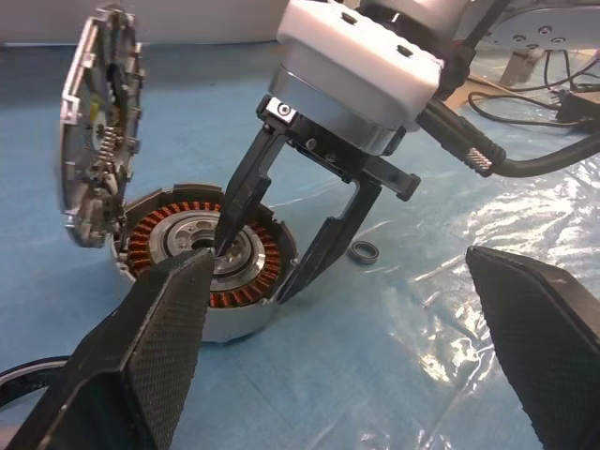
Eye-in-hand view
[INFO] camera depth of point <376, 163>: 6.6 inches
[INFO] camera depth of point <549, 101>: 24.4 inches
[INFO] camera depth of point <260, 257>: 7.6 inches
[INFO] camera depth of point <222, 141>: 13.7 inches
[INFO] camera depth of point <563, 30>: 7.2 inches
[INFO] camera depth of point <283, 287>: 7.3 inches
